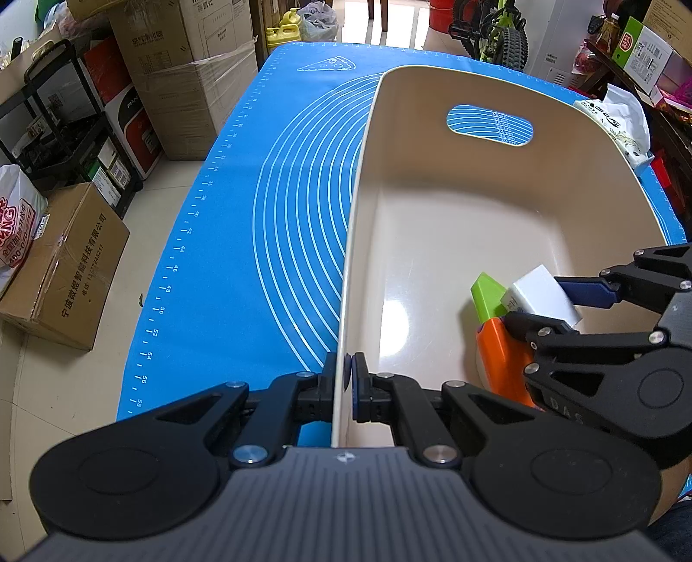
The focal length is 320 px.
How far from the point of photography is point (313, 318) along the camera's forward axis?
0.235 m

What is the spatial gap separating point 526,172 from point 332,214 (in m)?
0.189

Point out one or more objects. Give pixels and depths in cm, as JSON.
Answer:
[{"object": "blue mat", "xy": [267, 225], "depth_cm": 27.5}, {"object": "orange-and-green toy", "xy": [498, 320], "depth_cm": 18.8}]

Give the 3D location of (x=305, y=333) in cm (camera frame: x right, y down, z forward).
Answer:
(-2.9, 3.8, 23.0)

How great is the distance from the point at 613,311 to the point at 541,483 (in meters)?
0.220

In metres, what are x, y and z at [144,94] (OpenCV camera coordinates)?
(-0.604, -0.562, 0.712)

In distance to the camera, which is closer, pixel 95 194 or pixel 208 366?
pixel 208 366

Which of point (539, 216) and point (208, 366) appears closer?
point (208, 366)

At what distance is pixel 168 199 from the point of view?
888mm

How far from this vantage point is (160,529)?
3.4cm

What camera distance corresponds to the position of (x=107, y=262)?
0.722 meters

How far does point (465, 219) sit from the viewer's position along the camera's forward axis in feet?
0.905

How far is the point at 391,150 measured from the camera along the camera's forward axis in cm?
25.9

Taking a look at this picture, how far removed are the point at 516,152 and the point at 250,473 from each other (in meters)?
0.304

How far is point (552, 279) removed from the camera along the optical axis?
17.7cm

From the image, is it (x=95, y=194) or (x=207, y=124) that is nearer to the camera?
(x=95, y=194)

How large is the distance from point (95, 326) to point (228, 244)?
0.724 meters

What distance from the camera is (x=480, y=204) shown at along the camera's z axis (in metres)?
0.284
